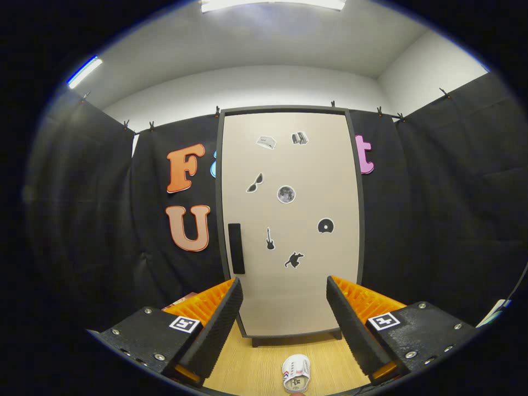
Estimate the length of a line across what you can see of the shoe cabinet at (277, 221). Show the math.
Real size ≈ 36.3 cm
Endpoints: (220, 220), (363, 224)
Size in the image = √((363 - 220)² + (224 - 220)²) = 143 px
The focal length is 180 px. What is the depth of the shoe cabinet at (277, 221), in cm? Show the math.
Distance from the camera = focal length × real size / size in the image = 180 × 36.3 / 143 = 45.7 cm
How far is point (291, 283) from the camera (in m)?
0.431
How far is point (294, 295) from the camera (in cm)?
43.1
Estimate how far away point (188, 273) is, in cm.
90.7
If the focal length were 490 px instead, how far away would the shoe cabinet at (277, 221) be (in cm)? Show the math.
Distance from the camera = focal length × real size / size in the image = 490 × 36.3 / 143 = 124.4 cm
